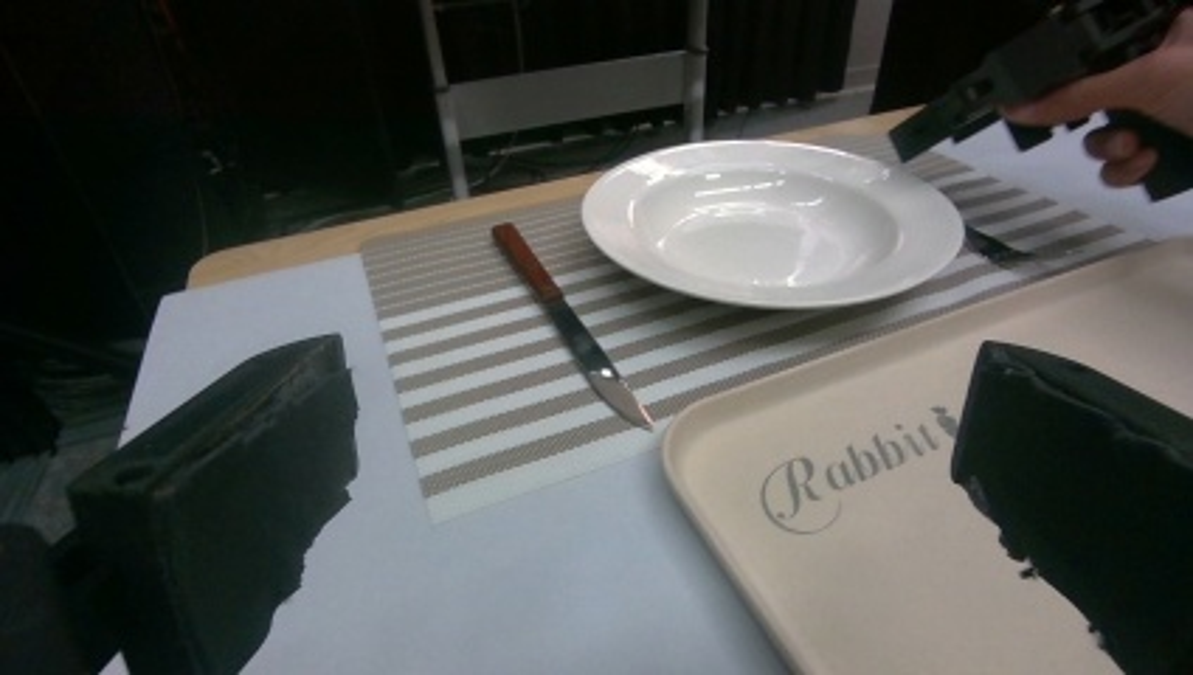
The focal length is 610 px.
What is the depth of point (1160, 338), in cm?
29.6
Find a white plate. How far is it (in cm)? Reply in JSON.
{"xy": [761, 223], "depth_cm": 40.0}
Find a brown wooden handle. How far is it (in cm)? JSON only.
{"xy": [510, 246], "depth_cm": 38.6}
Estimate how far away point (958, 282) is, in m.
0.349
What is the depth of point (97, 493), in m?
0.053
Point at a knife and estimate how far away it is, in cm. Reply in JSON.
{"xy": [595, 361], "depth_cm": 30.2}
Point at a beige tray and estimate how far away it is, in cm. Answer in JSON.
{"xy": [876, 575], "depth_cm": 20.5}
